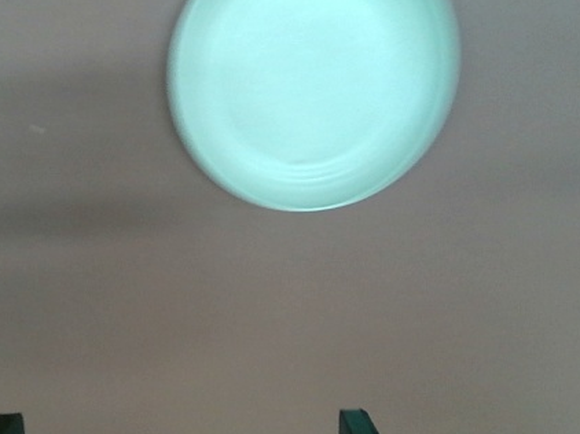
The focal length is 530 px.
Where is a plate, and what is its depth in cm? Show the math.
Pixel: (314, 52)
Endpoints: (168, 65), (458, 65)
Size in the image = 458 - 168 = 290 px
Real size ≈ 23.8 cm
Depth = focal length × real size / size in the image = 530 × 23.8 / 290 = 43.5 cm
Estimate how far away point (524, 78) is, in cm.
44.7
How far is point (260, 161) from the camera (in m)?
0.465
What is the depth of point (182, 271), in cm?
50.6
